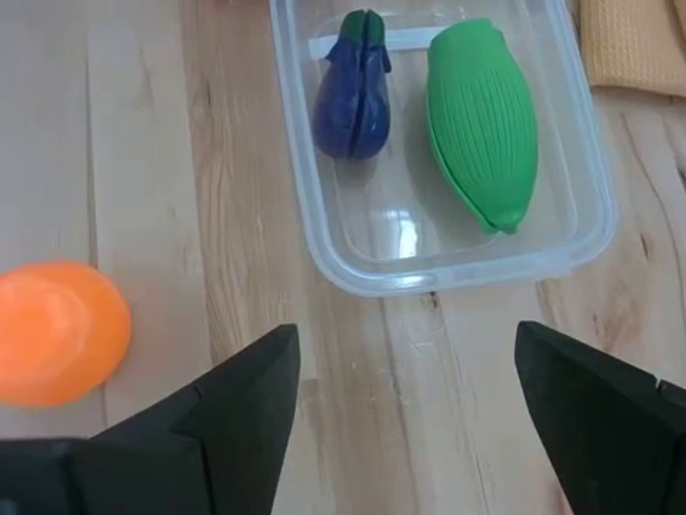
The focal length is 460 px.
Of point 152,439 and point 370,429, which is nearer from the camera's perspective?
point 152,439

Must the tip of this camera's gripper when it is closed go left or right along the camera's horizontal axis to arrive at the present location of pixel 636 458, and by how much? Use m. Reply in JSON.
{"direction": "right", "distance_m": 0.026}

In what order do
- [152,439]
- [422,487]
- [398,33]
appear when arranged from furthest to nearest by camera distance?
[398,33] > [422,487] > [152,439]

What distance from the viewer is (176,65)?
0.750 ft

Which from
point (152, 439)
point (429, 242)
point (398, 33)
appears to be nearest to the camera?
point (152, 439)

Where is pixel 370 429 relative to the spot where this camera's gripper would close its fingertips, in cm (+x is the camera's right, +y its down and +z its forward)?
(-0.3, 5.5, 9.3)

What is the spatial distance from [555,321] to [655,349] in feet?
0.177

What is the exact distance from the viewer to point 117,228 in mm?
210

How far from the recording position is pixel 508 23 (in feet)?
0.823

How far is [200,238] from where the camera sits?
21.2 centimetres

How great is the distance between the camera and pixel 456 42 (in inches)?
7.75

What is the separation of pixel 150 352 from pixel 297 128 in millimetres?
113

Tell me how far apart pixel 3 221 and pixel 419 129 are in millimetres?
193

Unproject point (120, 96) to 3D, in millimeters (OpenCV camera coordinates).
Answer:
(-104, -75, 223)

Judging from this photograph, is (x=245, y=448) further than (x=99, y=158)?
No

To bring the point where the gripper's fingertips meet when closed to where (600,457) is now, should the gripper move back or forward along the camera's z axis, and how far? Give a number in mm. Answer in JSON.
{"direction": "back", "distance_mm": 37}

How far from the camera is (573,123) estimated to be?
185mm

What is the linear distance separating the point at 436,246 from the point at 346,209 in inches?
1.83

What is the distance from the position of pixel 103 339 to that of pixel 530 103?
0.623 ft

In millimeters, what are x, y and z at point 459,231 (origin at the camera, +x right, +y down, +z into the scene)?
(57, -13, 224)

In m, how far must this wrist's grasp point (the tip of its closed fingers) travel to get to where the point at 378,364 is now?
0.103

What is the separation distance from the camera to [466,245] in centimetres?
22.3

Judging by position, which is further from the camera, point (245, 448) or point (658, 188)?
point (658, 188)

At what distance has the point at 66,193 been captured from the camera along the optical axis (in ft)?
0.691

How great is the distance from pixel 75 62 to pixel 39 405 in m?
0.157

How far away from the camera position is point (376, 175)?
22.6 cm

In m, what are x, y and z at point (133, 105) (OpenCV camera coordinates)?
(-0.098, -0.071, 0.222)
